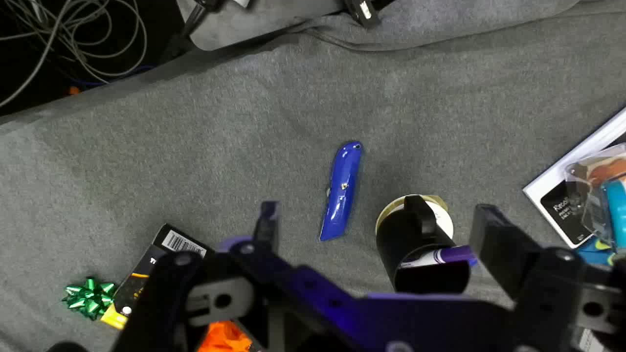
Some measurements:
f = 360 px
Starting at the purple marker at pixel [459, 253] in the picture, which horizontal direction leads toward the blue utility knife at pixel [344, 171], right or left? Left.
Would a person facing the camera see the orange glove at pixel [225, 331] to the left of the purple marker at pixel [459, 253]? No.
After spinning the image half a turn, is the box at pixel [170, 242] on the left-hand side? No.
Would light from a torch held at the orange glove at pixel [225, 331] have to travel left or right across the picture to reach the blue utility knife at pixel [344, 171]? Right.
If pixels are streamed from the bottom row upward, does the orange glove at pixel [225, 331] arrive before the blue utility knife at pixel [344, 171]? Yes.
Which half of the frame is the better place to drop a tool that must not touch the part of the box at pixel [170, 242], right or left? Right.
